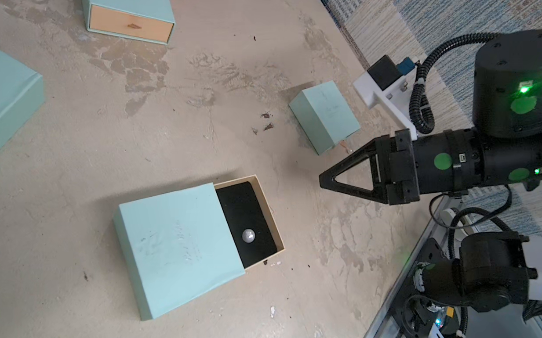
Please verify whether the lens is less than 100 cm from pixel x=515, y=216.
yes
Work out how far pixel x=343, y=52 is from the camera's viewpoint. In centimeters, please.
63.8
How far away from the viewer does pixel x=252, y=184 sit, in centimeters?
32.8
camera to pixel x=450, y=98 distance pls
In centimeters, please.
63.4
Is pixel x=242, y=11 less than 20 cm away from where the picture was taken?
no
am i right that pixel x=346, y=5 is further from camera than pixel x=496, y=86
yes
